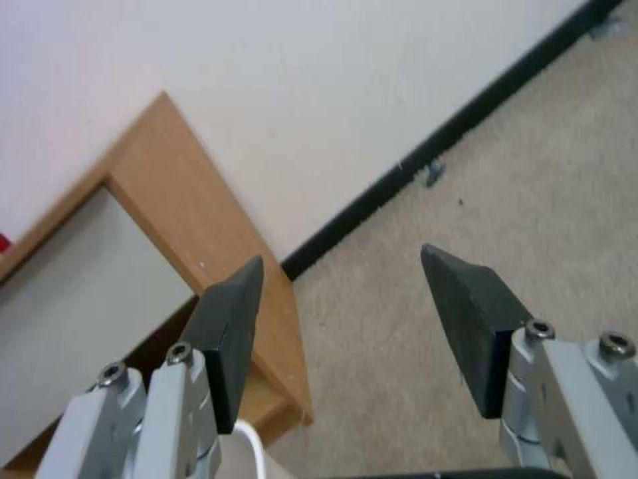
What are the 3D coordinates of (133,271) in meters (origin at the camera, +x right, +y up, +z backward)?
(-0.236, -0.031, -0.408)

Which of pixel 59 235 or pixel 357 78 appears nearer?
pixel 59 235

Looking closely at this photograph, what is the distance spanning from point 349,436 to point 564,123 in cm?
64.3

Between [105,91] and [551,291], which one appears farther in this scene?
[105,91]

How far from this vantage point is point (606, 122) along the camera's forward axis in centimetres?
61.6

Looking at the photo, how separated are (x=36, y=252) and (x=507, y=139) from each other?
858 mm

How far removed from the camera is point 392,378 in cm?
55.8

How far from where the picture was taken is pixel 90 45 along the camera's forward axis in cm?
60.1

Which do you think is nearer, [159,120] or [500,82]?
[159,120]

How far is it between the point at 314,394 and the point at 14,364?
1.469ft

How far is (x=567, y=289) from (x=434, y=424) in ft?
0.835

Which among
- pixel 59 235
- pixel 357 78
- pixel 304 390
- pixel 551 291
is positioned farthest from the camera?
pixel 357 78

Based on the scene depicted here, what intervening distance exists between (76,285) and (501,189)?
0.735m

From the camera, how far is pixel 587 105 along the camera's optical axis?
666 millimetres

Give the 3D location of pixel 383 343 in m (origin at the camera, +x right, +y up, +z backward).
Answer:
(0.118, -0.147, -0.610)

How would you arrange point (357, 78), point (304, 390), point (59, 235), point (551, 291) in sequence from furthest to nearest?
point (357, 78) > point (304, 390) > point (551, 291) > point (59, 235)

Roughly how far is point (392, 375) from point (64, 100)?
735 mm

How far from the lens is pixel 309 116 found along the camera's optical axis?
0.744 meters

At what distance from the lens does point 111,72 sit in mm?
625

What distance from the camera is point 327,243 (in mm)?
876

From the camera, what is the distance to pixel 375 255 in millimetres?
757

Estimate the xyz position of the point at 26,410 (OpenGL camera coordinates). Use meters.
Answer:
(-0.411, -0.180, -0.447)

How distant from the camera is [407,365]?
55.7 cm
